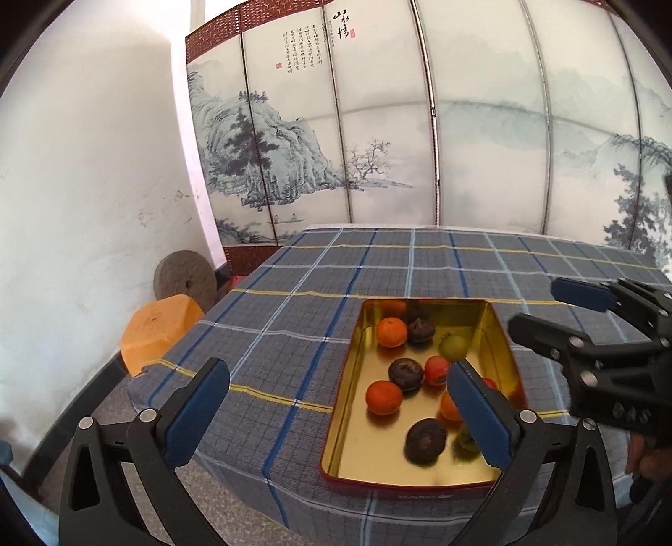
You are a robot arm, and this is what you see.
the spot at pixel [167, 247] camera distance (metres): 1.389
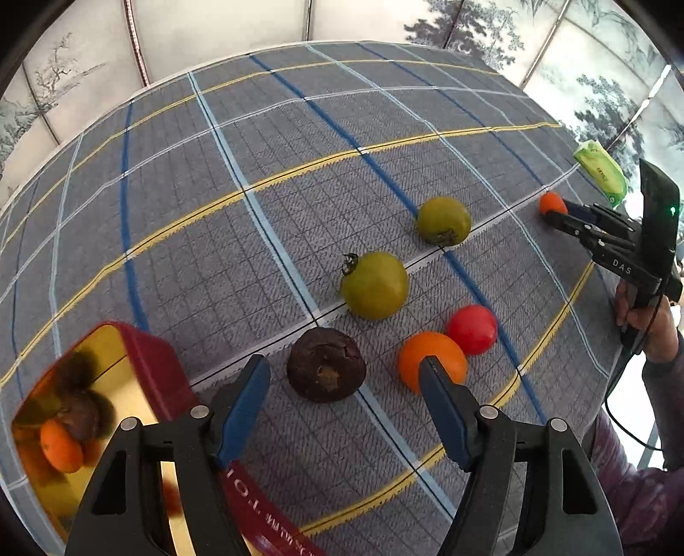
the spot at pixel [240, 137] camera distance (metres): 0.199
